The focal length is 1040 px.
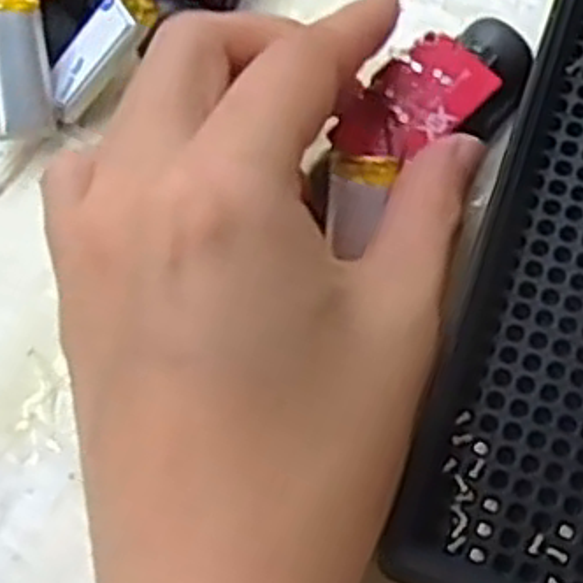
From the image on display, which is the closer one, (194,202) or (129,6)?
(194,202)

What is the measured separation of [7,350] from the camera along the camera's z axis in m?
0.229

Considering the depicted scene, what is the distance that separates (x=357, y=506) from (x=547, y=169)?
3.44 inches

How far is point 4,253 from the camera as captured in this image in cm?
23.6

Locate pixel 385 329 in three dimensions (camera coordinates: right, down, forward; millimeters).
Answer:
(16, 6, 180)

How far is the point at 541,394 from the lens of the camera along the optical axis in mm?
201

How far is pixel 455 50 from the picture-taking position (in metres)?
0.222

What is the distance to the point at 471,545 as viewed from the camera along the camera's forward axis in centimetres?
19.4

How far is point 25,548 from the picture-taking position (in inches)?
8.50

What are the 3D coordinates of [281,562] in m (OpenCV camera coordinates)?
(-0.001, 0.041, 0.164)

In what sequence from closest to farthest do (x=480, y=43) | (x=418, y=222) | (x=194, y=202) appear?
1. (x=194, y=202)
2. (x=418, y=222)
3. (x=480, y=43)

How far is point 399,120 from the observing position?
219 millimetres

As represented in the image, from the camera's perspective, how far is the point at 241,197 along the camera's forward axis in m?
0.167

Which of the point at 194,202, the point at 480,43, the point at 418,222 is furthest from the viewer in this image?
the point at 480,43

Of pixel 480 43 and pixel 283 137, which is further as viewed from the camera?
pixel 480 43

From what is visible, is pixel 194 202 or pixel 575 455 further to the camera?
pixel 575 455

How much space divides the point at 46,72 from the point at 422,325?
0.365ft

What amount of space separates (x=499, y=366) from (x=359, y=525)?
52mm

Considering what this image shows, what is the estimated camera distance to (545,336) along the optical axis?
205mm

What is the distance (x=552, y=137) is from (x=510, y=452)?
67 mm

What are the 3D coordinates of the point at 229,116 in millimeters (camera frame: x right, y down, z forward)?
(-11, -30, 177)

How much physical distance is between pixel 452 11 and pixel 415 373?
0.350ft
